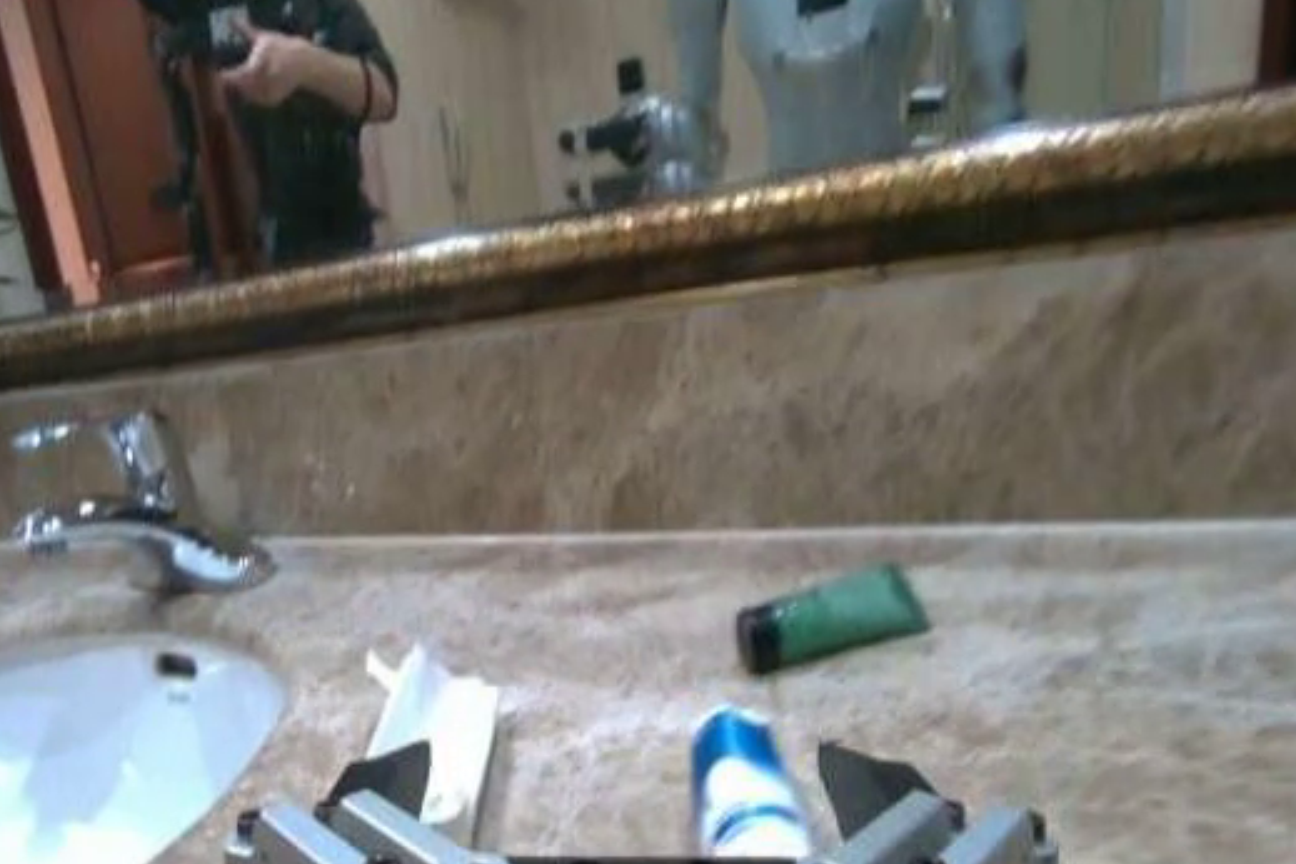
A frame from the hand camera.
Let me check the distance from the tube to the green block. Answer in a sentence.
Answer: A string stretched from the tube to the green block would measure 15.1cm.
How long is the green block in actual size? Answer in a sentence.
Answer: The span of the green block along its longest direction is 9.9cm.
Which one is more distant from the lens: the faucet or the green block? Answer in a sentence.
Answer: Depth comparison of the faucet and the green block: the farther is the faucet.
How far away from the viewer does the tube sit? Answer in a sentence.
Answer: The distance between the lens and the tube is 29.3cm.
